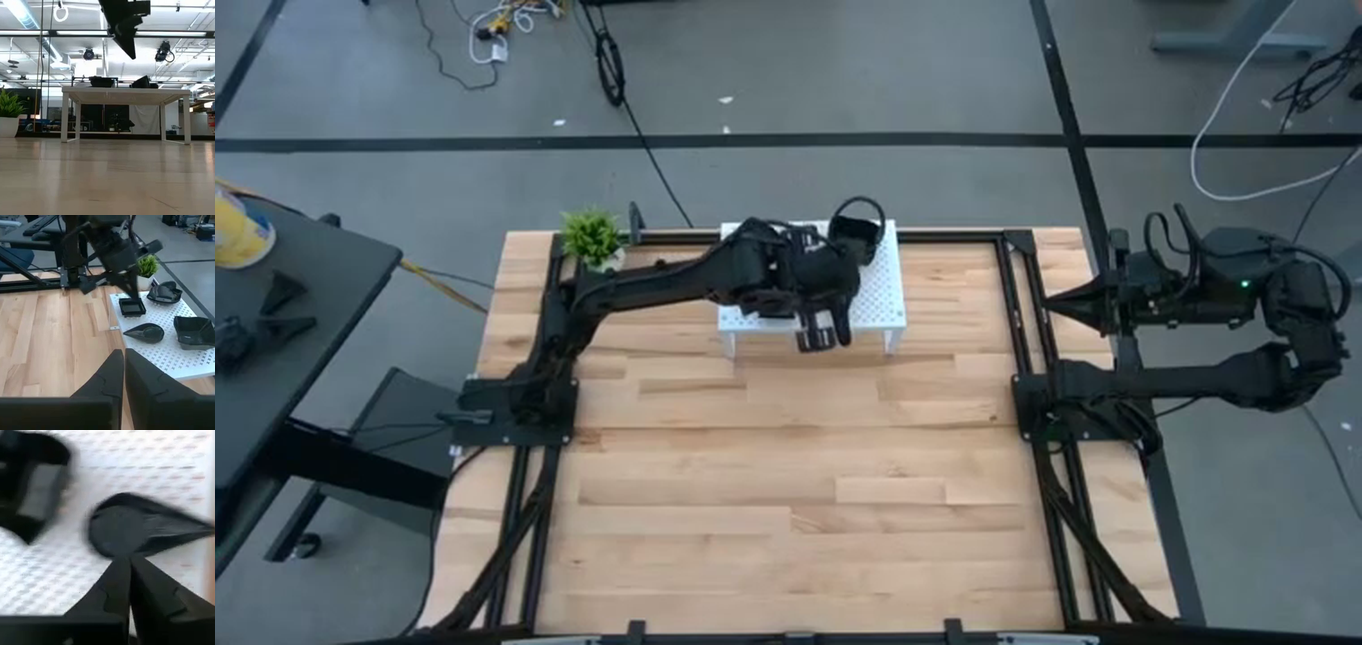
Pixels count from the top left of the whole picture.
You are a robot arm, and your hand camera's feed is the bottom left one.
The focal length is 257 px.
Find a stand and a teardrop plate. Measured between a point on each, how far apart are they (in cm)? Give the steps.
Stand: at (39, 490), depth ≈ 20.3 cm
Teardrop plate: at (145, 528), depth ≈ 16.6 cm
Gap in the image plane ≈ 8.3 cm
Depth gap = 20.3 - 16.6 = 3.7 cm
Total distance = √(gap in the image plane² + depth gap²) = √(8.3² + 3.7²) = 9.1 cm
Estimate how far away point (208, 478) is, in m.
0.181
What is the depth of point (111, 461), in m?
0.209
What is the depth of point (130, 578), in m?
0.081
